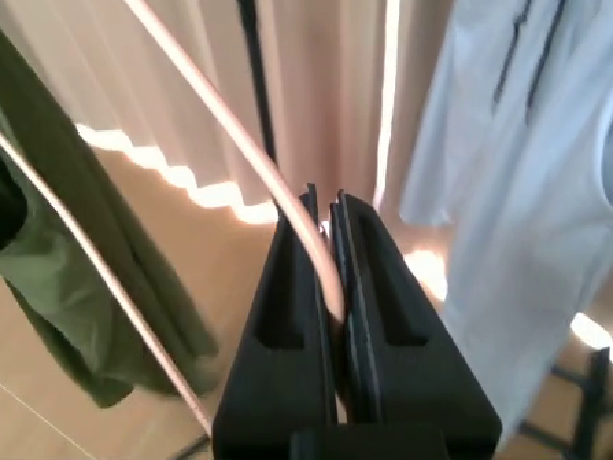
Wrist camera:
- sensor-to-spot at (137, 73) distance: 111 cm
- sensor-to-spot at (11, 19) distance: 104 cm
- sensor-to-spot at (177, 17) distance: 90 cm
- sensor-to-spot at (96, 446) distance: 105 cm
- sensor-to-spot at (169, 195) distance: 142 cm
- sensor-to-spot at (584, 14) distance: 35 cm
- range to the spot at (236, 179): 133 cm
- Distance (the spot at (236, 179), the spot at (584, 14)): 107 cm
